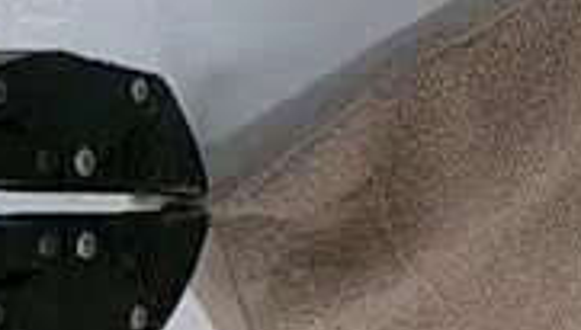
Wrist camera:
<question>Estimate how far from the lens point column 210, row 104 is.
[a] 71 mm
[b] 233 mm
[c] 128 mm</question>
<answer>b</answer>
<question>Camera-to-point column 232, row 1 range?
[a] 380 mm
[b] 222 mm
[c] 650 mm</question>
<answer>b</answer>
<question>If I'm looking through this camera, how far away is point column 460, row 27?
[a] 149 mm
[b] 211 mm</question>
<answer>b</answer>
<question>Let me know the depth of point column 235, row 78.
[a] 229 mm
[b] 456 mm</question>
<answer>a</answer>
